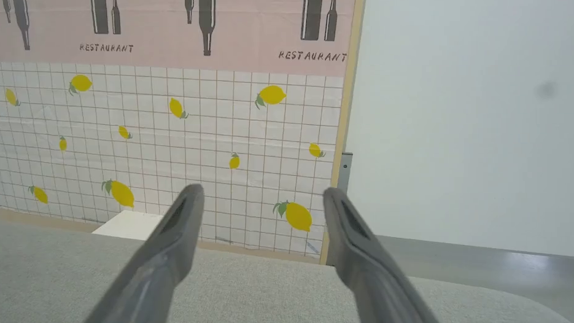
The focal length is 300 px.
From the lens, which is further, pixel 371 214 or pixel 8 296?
pixel 371 214

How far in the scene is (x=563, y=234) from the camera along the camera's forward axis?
1.06 meters

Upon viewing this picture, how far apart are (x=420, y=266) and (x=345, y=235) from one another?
3.900 ft

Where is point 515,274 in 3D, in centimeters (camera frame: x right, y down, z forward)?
(78.5, 38.9, 110.3)

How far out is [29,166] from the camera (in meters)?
0.97

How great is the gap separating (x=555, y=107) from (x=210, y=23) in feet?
3.39

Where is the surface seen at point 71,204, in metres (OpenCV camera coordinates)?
(-0.776, 0.157, 1.001)

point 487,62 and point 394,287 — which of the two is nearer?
point 394,287

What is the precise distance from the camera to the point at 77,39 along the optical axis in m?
0.83

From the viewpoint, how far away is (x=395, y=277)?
7.4cm

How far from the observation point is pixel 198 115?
0.87 m

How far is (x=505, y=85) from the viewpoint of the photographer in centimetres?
95.3

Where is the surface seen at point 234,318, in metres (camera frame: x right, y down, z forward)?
(-0.055, 0.164, 0.308)

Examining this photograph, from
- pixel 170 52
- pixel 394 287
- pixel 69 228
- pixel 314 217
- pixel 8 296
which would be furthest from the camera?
pixel 69 228

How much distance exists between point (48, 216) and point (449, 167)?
56.04 inches

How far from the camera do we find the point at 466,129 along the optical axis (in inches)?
39.08

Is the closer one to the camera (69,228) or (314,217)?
(314,217)

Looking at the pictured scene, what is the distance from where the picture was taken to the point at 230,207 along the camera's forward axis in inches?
37.13

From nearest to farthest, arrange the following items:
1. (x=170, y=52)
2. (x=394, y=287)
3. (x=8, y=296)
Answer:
(x=394, y=287)
(x=8, y=296)
(x=170, y=52)

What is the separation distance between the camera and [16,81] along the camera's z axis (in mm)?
881

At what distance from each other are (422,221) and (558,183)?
1.370 feet

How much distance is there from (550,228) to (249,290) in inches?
45.22

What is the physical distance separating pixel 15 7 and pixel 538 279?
1.92 metres
